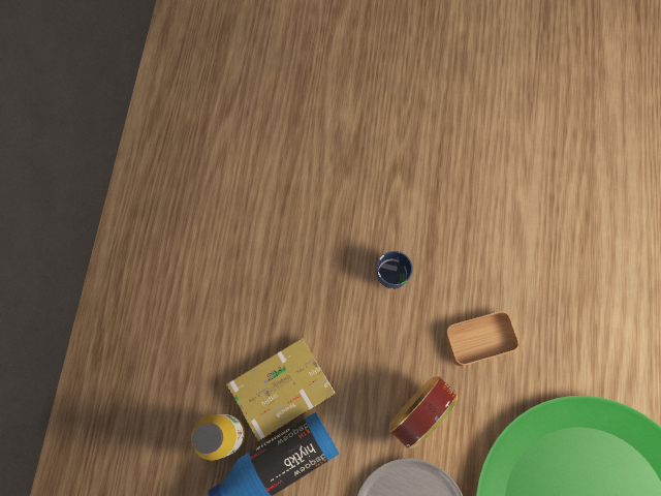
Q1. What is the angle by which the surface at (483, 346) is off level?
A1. 0 deg

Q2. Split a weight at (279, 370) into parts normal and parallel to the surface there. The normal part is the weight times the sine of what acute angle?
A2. 90 deg

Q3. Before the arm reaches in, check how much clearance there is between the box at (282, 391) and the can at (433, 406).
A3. 74 mm

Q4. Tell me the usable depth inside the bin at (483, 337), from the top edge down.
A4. 18 mm

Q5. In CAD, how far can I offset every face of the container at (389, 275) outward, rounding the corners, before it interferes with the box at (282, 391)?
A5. 120 mm

